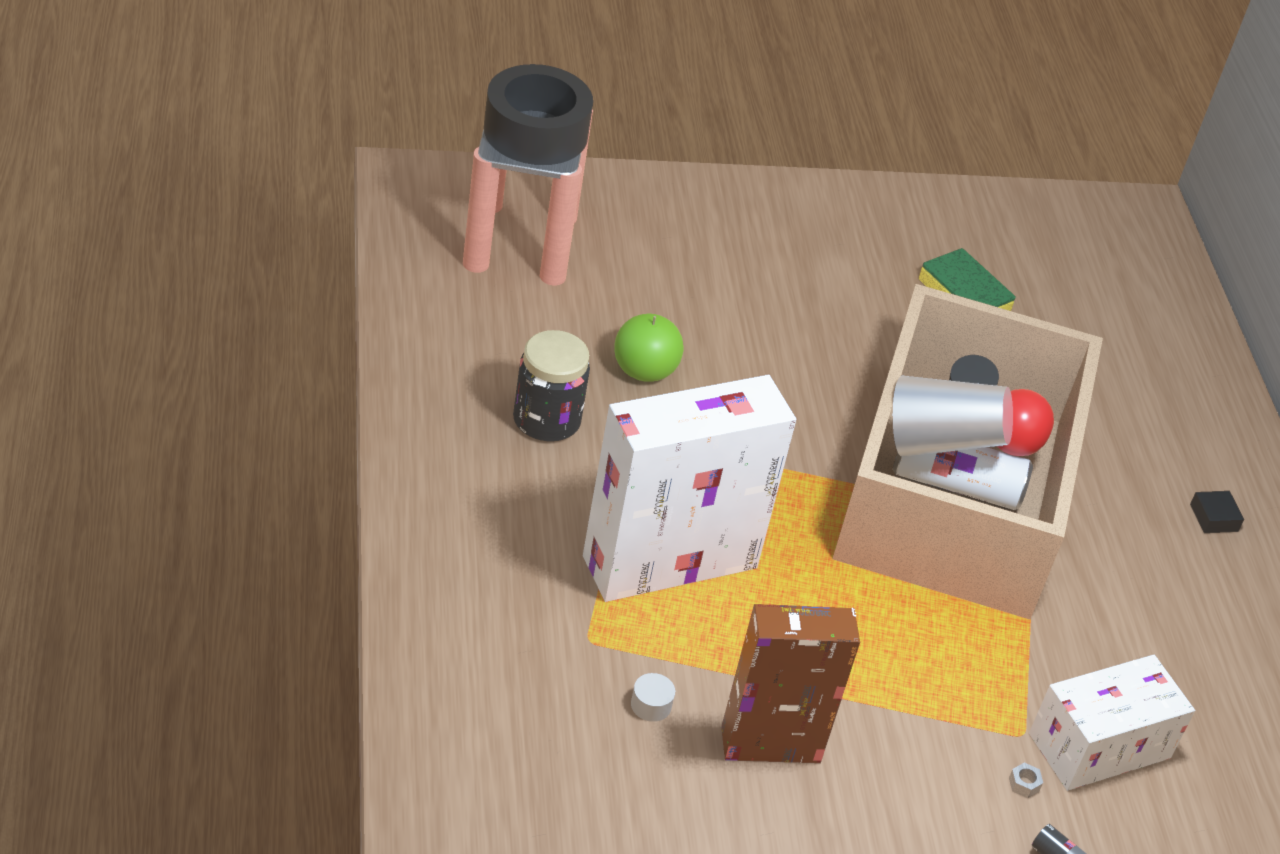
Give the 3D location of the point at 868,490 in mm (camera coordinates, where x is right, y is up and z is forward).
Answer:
(216, -60, 2018)

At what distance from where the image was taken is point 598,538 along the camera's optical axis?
78.68 inches

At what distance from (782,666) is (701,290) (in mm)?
650

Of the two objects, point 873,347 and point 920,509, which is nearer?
point 920,509

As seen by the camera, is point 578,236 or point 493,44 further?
point 493,44

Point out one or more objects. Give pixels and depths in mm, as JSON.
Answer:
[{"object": "box", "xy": [789, 683], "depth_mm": 1827}]

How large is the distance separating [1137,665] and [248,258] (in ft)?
5.753

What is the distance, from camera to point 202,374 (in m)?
3.076

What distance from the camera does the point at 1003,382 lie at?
7.414 ft

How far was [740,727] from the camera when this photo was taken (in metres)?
1.868

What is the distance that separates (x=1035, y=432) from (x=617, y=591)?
456 mm

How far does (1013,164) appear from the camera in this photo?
3710 mm

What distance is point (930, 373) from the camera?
89.75 inches

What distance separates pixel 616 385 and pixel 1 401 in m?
1.154

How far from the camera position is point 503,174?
2.366 metres

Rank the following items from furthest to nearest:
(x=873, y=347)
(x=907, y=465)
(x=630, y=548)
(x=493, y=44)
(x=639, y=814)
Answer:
(x=493, y=44) → (x=873, y=347) → (x=907, y=465) → (x=630, y=548) → (x=639, y=814)

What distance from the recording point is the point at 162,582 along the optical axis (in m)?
2.795

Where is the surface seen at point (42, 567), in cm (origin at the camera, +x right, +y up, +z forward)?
(-78.1, -18.4, 278.5)
